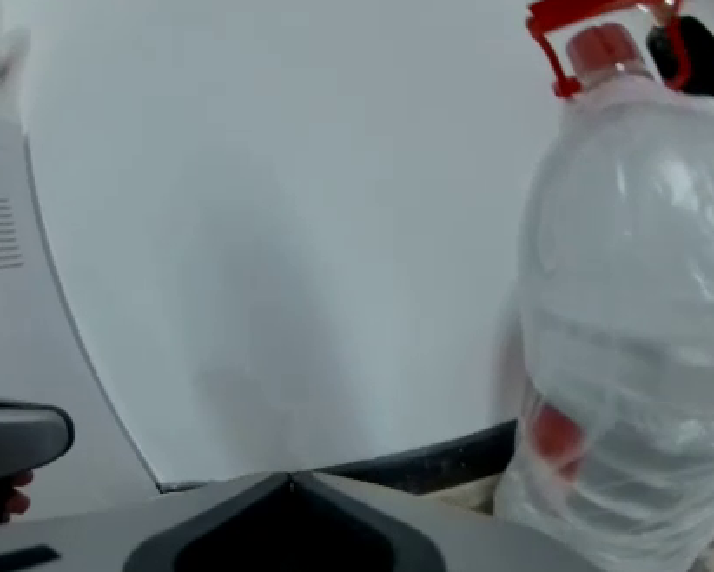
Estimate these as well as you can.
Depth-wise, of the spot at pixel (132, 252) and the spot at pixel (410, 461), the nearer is the spot at pixel (132, 252).
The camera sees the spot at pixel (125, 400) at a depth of 0.292 metres.
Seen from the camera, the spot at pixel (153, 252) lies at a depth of 0.283 metres.
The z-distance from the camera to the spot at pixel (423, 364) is 0.339 metres.
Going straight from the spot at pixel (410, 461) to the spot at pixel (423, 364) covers 0.158 metres.
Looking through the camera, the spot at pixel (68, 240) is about 0.259 metres away.
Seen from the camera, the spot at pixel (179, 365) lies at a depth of 0.300 metres.
